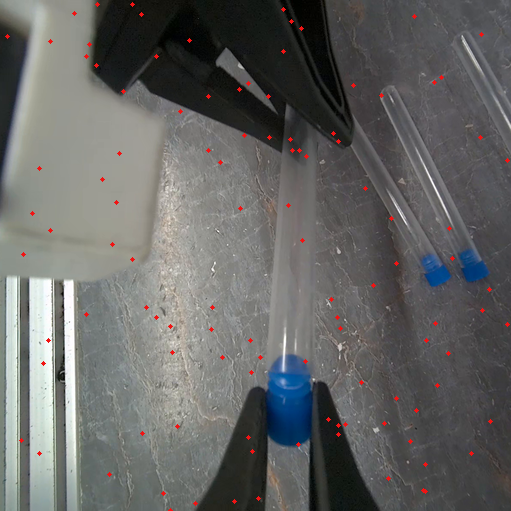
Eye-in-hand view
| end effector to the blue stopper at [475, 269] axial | 12.8cm |
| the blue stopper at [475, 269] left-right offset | 14.7cm right |
